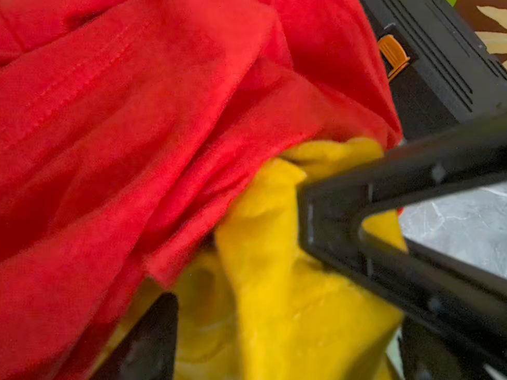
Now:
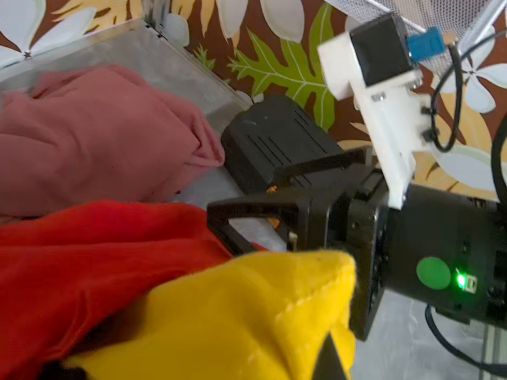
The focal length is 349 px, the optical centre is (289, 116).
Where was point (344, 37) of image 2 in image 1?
moved
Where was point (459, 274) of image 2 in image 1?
out of view
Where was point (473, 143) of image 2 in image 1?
out of view
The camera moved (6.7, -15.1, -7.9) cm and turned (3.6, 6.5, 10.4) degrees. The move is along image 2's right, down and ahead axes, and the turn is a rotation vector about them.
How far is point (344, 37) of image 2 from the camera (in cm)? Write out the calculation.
Same point in image 1: it moved, so can't triangulate
Estimated depth ≈ 18.9 cm
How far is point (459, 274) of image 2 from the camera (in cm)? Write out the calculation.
Same point in image 1: out of view, so can't triangulate
Estimated depth ≈ 16.3 cm
